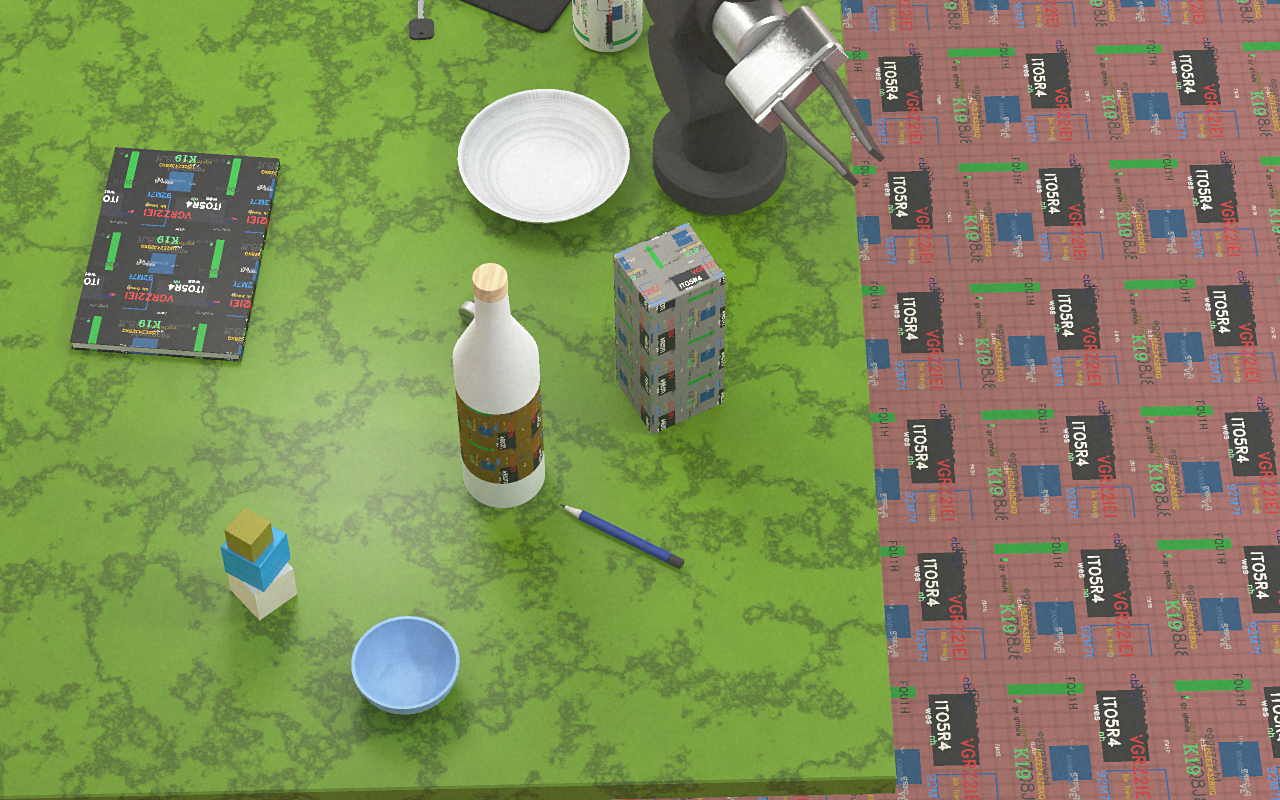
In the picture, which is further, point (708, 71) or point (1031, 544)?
point (1031, 544)

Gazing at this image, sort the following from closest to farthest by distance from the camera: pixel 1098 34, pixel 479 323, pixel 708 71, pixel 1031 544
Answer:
pixel 479 323 < pixel 708 71 < pixel 1031 544 < pixel 1098 34

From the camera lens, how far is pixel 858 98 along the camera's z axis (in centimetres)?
459.3

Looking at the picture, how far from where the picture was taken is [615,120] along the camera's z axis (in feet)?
11.38

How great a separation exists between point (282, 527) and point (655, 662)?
37.2 cm

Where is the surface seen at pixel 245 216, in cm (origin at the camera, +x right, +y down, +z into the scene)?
(-38.4, -17.8, 343.0)

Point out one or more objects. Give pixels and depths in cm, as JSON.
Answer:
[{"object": "bottle", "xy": [498, 399], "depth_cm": 310.4}, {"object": "box", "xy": [669, 327], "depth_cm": 316.8}]

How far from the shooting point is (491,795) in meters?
3.09

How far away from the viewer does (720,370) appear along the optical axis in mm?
3265

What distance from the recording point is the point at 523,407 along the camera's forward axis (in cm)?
312.9

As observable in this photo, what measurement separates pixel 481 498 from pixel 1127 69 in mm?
1666

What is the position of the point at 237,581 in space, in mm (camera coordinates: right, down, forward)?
(-361, 163, 3162)

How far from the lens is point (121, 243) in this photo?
3412 mm

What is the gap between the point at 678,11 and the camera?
3.19 meters

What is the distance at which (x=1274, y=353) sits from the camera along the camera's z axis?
435.0 cm

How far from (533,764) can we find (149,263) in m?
0.67

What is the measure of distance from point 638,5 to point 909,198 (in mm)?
1038

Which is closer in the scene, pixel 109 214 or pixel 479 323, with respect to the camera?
pixel 479 323
